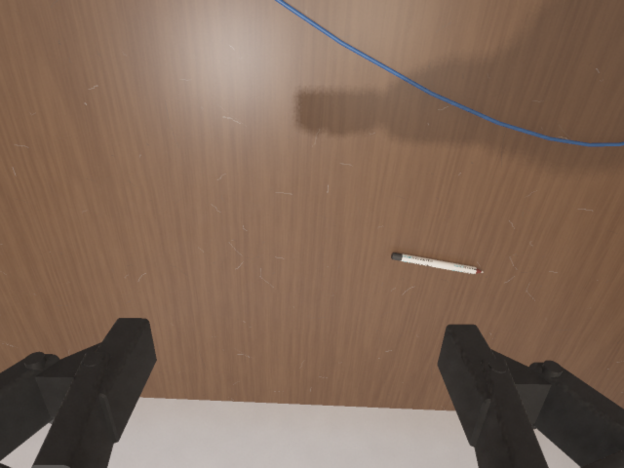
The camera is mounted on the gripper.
- how far apart the pen at (435, 263) and the point at (494, 288)
[inches]
- 3.2 inches
- How far is the point at (494, 288) from where the picture was taken? [inches]
- 16.4 inches
- Need depth of the point at (284, 125) from the camera. [inches]
- 12.9 inches
- the depth at the pen at (435, 263)? [inches]
- 15.5 inches
- If you measured from the camera, would the point at (421, 254) or the point at (375, 98) be closer?
- the point at (375, 98)
